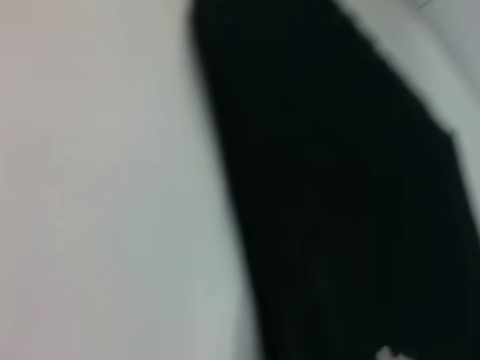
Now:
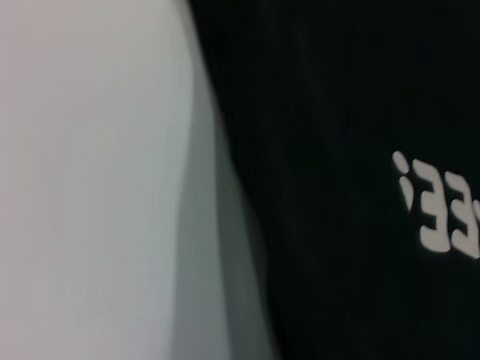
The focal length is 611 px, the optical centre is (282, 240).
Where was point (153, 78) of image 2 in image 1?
[215, 282]
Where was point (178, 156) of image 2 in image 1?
[227, 341]
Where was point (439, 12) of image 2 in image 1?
[420, 234]
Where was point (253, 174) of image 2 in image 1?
[277, 358]
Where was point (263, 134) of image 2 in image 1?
[288, 328]
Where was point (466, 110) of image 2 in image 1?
[440, 314]
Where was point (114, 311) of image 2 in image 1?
out of view
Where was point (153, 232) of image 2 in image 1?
out of view
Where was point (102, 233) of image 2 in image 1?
out of view
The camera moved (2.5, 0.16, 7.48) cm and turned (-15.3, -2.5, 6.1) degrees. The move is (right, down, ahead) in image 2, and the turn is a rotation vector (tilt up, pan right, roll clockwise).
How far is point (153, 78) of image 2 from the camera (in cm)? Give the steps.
In image 1: (215, 282)
Lens distortion: small
Corrected for the turn = (215, 282) rotated by (15.3, 2.5, -6.1) degrees = (237, 123)
Parallax in x = 237 - 153 = 84 px
Pixels from centre = 237 - 282 = -45 px
Depth = (focal length * move right - pixels from centre * move ahead) / parallax = (611 * 2.5 - (-45) * 7.48) / 84 = (1527.5 - (-336.6)) / 84 = 1864.1 / 84 = 22.2 cm
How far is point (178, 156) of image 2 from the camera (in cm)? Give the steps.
In image 1: (227, 341)
Lens distortion: small
Corrected for the turn = (227, 341) rotated by (15.3, 2.5, -6.1) degrees = (257, 181)
Parallax in x = 257 - 178 = 79 px
Pixels from centre = 257 - 282 = -25 px
Depth = (focal length * move right - pixels from centre * move ahead) / parallax = (611 * 2.5 - (-25) * 7.48) / 79 = (1527.5 - (-187)) / 79 = 1714.5 / 79 = 21.7 cm
